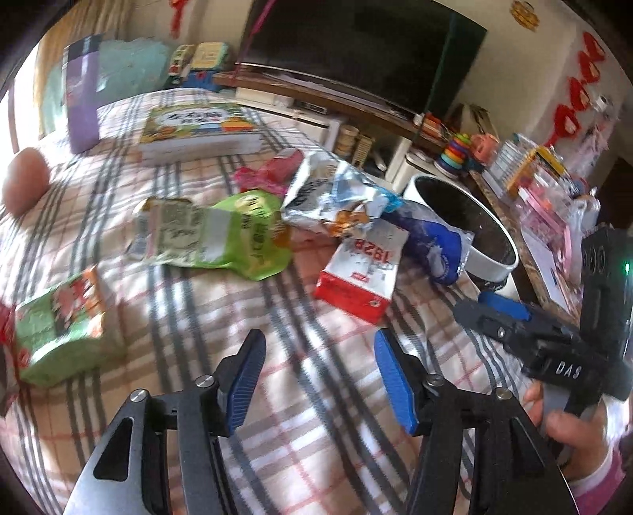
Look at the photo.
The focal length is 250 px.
**Would the green pouch lead if the picture book and the green pouch got reeled in toward the camera together?**
Yes

**With one ping from a sonar on the camera, would it pick up the echo off the picture book after the one off the green pouch?**
Yes

